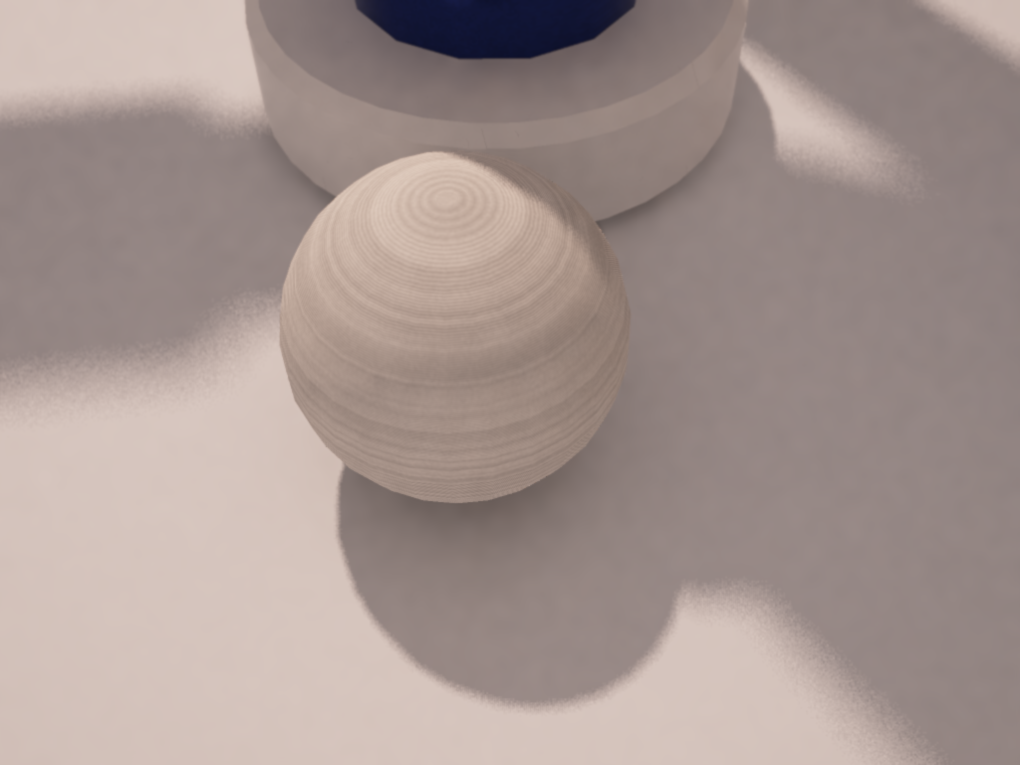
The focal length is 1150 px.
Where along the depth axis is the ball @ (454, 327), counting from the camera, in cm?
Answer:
18.8 cm.
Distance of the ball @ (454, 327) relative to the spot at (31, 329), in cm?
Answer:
12.9 cm.
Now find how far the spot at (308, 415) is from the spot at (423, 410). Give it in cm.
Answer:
2.9 cm.
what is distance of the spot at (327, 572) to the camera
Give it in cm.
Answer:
22.7 cm.
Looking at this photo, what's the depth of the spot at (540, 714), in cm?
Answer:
20.9 cm.
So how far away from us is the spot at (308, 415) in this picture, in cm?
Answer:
21.0 cm.
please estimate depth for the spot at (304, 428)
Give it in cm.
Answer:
24.9 cm.
